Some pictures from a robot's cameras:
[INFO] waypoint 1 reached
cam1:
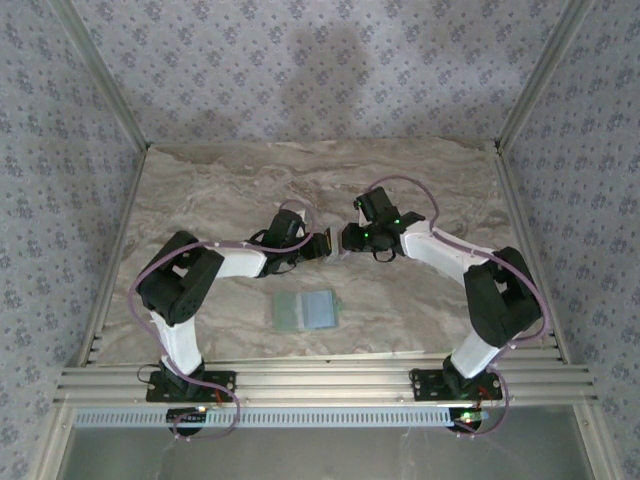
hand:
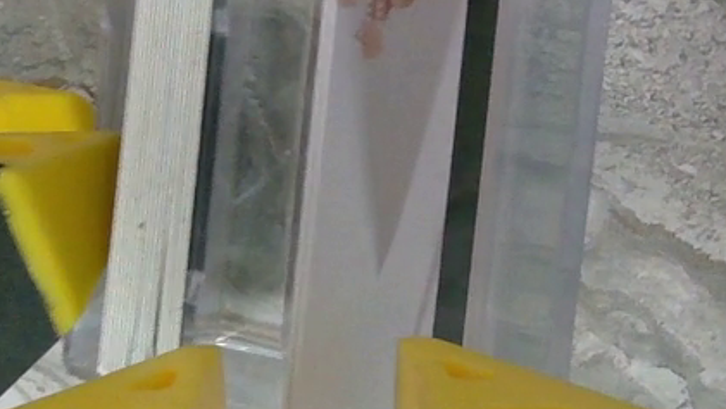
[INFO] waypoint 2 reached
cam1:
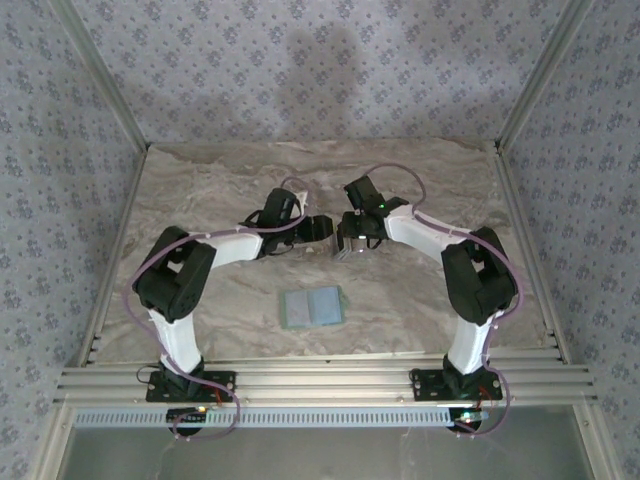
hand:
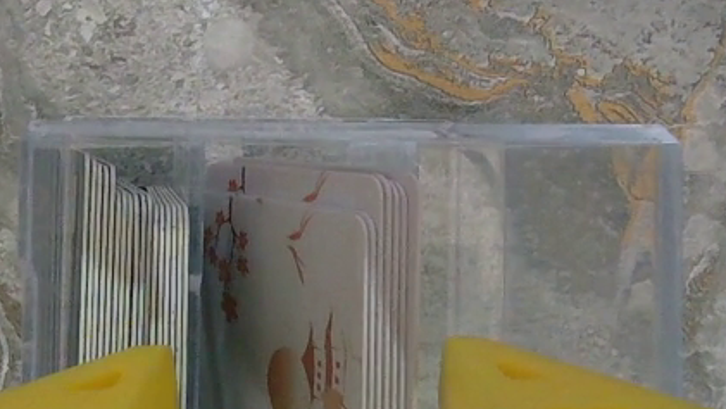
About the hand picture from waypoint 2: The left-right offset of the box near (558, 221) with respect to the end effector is 55 mm to the right.
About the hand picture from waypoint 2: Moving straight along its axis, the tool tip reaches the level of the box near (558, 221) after 54 mm.
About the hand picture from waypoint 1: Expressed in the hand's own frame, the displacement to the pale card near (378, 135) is 10 mm to the right, 26 mm up and 21 mm forward.
